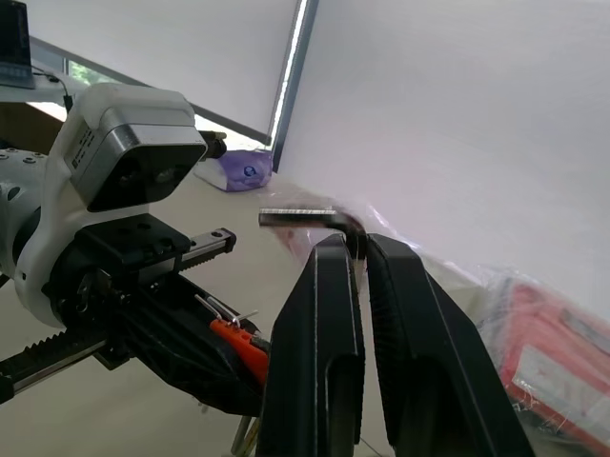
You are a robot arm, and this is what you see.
i need the depth for the surface at (584, 440)
Reply in plain English. I'd estimate 29.2 cm.
i need the depth for the surface at (78, 342)
Reply in plain English. I'd estimate 15.1 cm.
i need the depth for the surface at (30, 295)
Reply in plain English. I'd estimate 16.5 cm.
i need the depth for the surface at (434, 196)
Reply in plain English. I'd estimate 74.2 cm.
i need the depth for the surface at (599, 72)
Reply in plain English. I'd estimate 56.6 cm.
i need the depth for the surface at (546, 319)
Reply in plain English. I'd estimate 43.8 cm.
